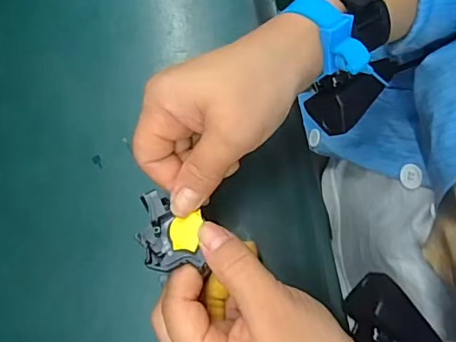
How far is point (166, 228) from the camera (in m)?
0.261
